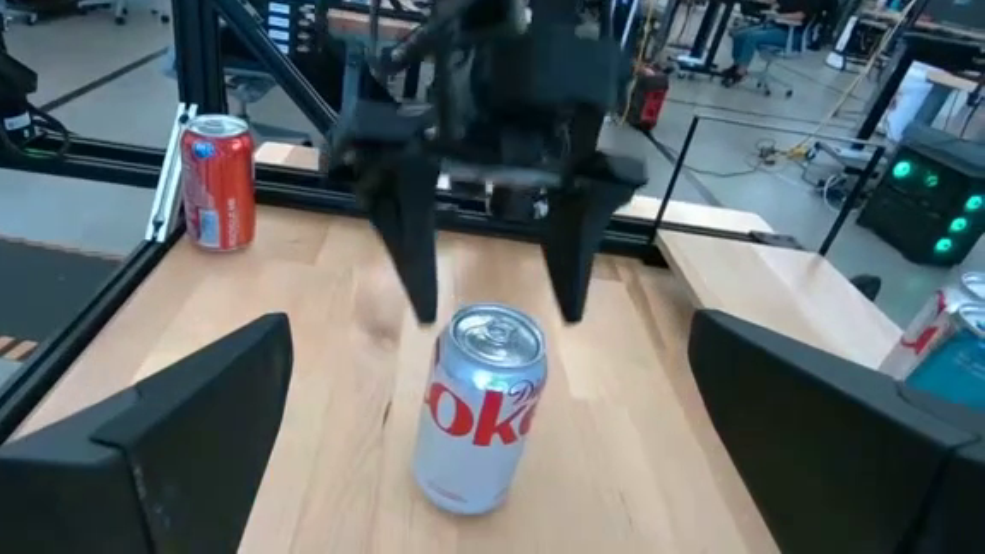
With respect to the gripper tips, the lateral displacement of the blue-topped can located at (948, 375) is 25 centimeters to the right.
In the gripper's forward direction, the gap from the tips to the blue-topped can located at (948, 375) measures 15 centimeters.
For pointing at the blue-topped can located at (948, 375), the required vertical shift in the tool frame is down.
